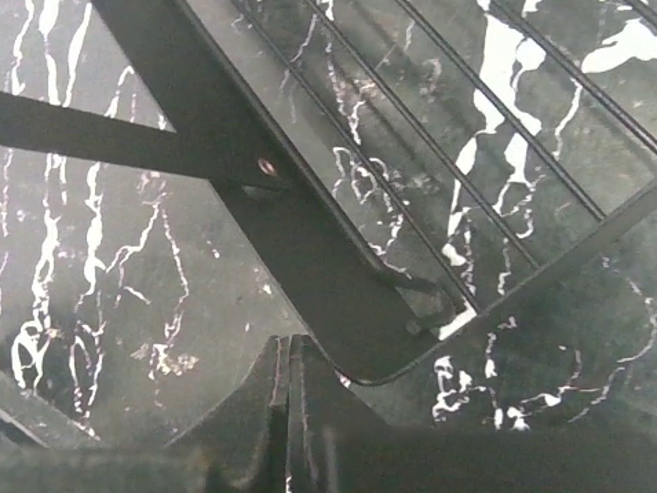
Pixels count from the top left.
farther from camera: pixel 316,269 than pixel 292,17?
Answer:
No.
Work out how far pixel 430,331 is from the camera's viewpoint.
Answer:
18.3 centimeters.
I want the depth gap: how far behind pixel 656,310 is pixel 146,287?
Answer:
9.5 centimeters.
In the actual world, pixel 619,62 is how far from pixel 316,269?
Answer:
9.7 centimeters.
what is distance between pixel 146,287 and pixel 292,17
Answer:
12.2 centimeters.
